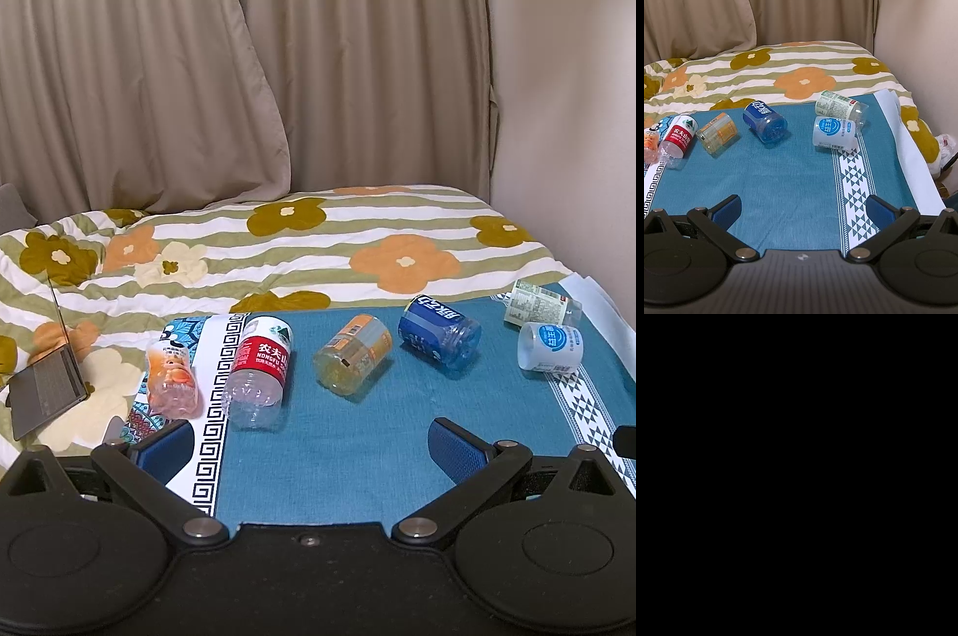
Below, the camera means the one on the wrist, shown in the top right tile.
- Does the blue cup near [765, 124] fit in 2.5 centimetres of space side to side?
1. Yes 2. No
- 2. No
